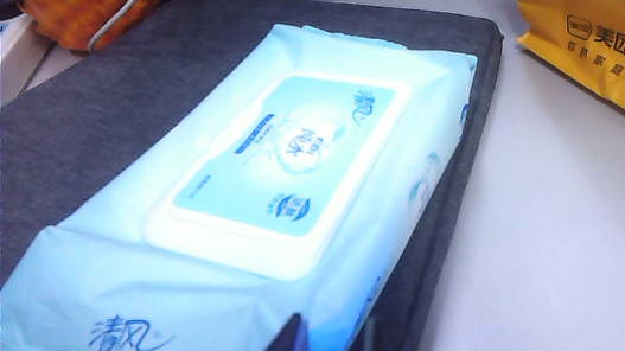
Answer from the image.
[request] By how much, and which way, is the wipes pack located at 255,212 off to the side of the gripper?
A: 4.1 cm to the right
B: 4.1 cm to the left
[reply] B: 4.1 cm to the left
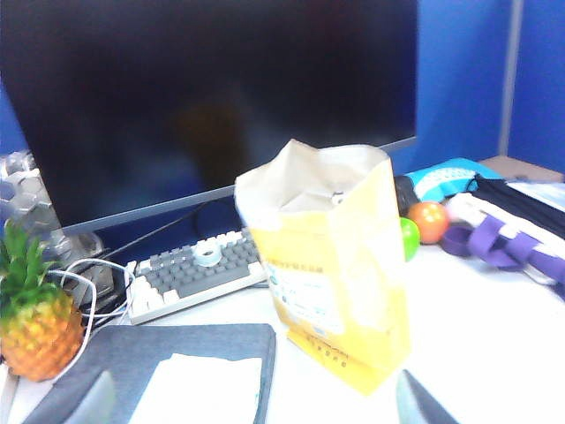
[request] By how much, and which way, is the bag located at 340,275 off to the side of the gripper?
A: 5.4 cm to the left
B: 5.4 cm to the right
[reply] B: 5.4 cm to the right
